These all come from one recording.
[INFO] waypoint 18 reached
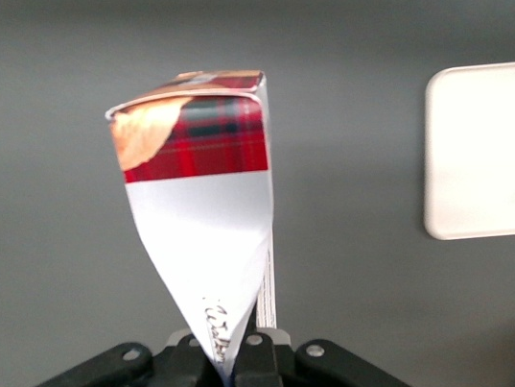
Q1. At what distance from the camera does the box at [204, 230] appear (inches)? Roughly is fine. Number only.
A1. 5

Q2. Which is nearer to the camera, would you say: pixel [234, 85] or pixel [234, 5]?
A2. pixel [234, 85]

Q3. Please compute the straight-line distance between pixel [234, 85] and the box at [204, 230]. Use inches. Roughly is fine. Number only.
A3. 2

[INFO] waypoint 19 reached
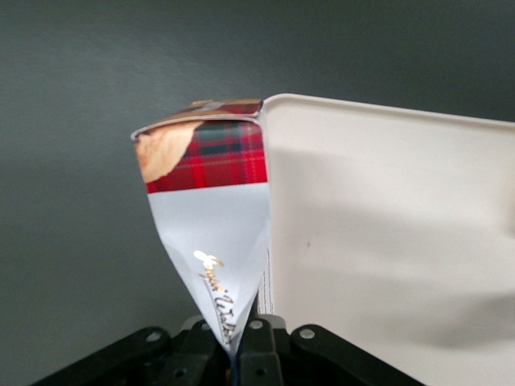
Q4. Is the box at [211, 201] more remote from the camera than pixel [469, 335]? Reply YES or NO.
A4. NO.

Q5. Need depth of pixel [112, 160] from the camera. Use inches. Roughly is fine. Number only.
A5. 11

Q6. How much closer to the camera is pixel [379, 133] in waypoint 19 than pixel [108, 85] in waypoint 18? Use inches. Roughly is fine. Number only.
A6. 11

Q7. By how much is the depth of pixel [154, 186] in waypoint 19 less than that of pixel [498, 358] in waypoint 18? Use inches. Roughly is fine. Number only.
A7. 22

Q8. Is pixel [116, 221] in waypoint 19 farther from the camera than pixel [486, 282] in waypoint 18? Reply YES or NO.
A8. NO.

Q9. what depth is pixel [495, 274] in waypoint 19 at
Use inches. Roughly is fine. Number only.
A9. 12

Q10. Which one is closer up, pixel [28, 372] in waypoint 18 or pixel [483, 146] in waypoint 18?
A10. pixel [483, 146] in waypoint 18

